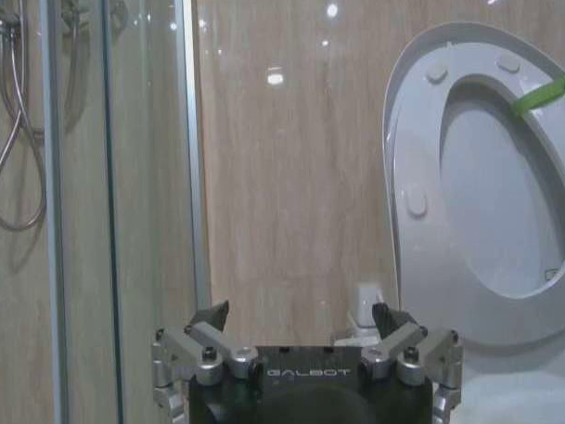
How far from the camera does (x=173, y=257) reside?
690 millimetres

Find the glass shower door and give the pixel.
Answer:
(119,175)

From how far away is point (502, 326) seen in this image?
445mm

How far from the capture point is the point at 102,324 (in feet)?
1.320

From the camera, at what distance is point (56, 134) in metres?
0.363

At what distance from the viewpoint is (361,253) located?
30.75 inches

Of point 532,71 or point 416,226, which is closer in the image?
point 416,226

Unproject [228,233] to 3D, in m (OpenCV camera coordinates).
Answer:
(-0.142, 0.042, 0.781)

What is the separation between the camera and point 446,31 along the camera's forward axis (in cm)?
61.1

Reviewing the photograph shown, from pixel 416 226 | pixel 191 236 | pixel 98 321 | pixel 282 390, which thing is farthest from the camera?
pixel 191 236

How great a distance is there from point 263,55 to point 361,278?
526 mm

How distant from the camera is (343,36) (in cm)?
84.2

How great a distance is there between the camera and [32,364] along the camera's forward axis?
0.815m

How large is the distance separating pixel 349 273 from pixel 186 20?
0.660m

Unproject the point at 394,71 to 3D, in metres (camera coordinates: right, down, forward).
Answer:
(0.218, -0.206, 0.585)

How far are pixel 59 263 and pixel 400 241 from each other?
0.443m

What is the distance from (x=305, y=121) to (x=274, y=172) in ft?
0.447

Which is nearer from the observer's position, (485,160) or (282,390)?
(282,390)
